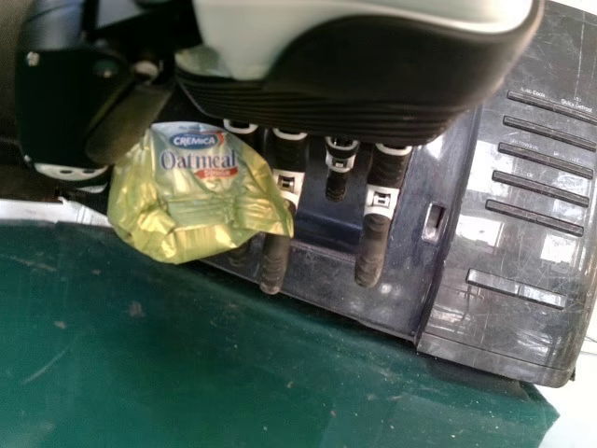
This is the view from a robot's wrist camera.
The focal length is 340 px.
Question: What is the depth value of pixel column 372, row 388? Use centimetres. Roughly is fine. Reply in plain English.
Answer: Estimated at 14 cm.

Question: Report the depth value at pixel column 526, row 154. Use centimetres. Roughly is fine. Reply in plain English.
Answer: I'd say 17 cm.

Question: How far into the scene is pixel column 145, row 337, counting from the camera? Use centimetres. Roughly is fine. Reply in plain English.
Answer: It's 13 cm away.

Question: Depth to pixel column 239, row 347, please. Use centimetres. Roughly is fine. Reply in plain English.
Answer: Maybe 15 cm.

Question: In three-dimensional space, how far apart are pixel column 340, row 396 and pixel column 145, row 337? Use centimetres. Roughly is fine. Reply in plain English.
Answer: It's about 9 cm.

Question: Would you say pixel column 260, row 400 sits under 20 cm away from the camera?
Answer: yes

